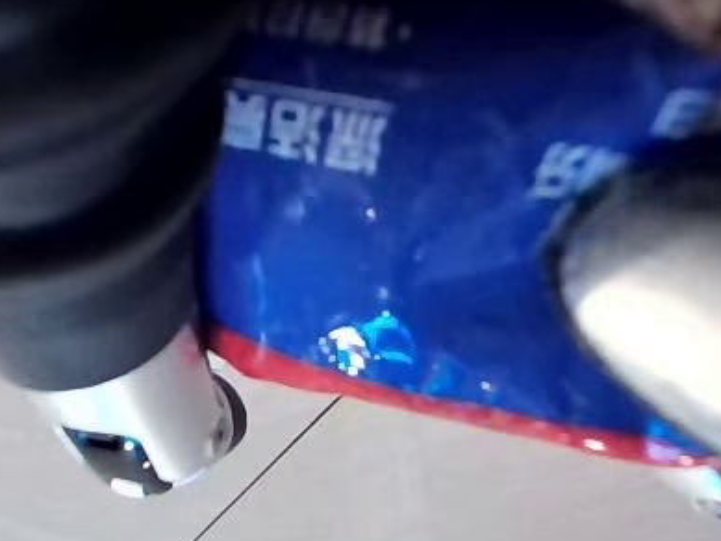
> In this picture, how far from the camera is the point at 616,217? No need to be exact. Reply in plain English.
Depth: 8 centimetres.
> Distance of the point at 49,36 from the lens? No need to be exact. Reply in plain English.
Depth: 7 centimetres.
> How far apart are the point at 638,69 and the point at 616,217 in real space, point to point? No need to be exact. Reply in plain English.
Best guess: 2 centimetres.
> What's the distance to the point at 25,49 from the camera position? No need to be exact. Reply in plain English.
Estimated at 7 centimetres.
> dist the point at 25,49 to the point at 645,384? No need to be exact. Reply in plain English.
roughly 10 centimetres
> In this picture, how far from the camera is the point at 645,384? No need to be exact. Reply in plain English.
Roughly 9 centimetres from the viewpoint.
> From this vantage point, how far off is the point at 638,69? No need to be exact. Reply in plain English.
It's 8 centimetres away.
